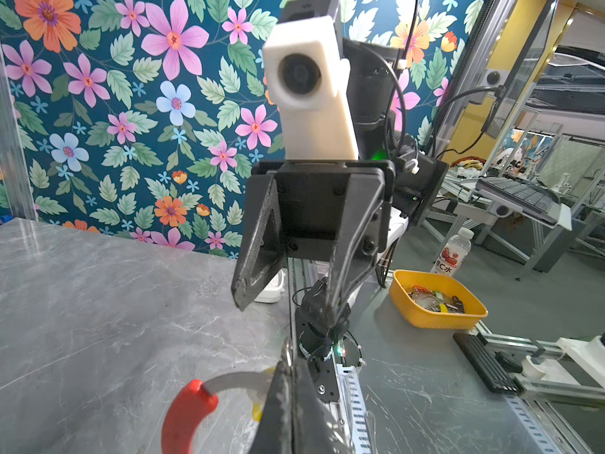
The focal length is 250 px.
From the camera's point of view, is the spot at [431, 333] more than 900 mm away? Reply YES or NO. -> NO
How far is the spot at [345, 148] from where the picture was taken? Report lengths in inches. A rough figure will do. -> approx. 7 in
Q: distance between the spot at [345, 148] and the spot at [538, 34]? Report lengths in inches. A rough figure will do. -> approx. 20 in
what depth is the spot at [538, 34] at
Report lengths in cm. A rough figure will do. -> approx. 44 cm
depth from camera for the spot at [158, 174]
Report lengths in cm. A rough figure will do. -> approx. 66 cm
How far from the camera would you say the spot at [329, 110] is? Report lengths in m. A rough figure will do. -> approx. 0.16 m
